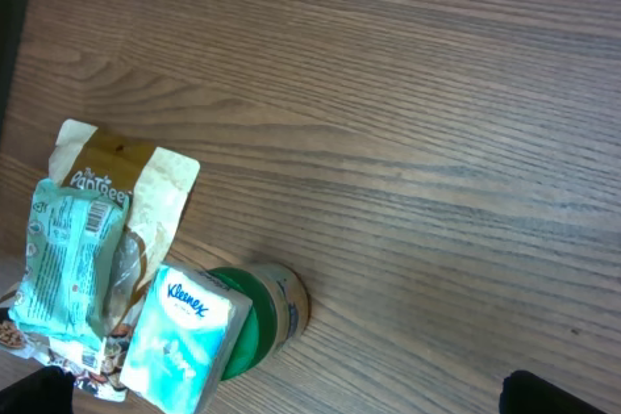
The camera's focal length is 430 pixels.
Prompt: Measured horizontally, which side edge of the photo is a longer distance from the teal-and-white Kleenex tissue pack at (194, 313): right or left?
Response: right

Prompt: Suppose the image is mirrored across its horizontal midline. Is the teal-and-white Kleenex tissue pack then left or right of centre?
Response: left

